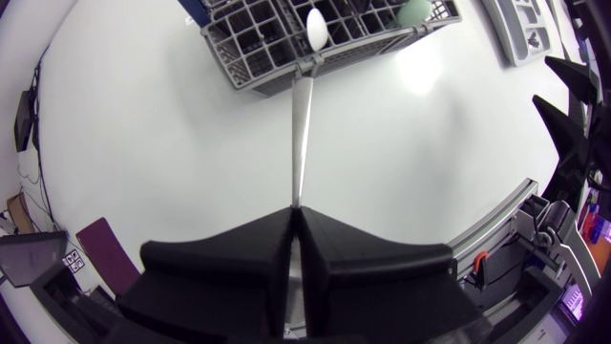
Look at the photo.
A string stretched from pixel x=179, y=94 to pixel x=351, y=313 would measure 31.2 cm.
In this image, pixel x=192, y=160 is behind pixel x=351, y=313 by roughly 25.1 cm.
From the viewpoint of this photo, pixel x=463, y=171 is 27.3 cm away.
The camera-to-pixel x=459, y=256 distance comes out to 26.3 cm.
